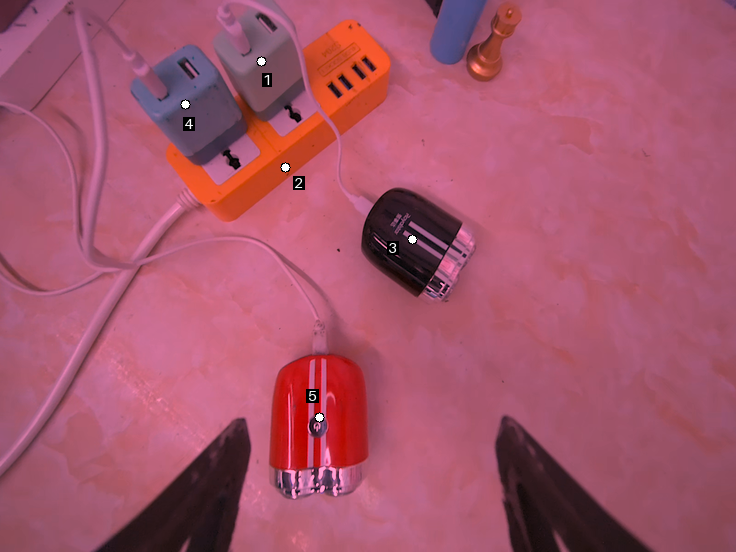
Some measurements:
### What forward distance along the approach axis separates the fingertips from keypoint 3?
~0.120 m

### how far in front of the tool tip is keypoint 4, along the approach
~0.108 m

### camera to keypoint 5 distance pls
~0.171 m

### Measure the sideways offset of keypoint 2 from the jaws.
Left 0.064 m

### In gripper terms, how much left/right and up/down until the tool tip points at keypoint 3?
Right 0.024 m, then up 0.014 m

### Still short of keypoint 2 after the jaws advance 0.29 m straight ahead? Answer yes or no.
No

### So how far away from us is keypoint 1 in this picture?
~0.164 m

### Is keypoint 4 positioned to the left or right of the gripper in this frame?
Left

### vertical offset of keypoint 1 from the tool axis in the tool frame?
Up 0.105 m

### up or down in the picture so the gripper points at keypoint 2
Up

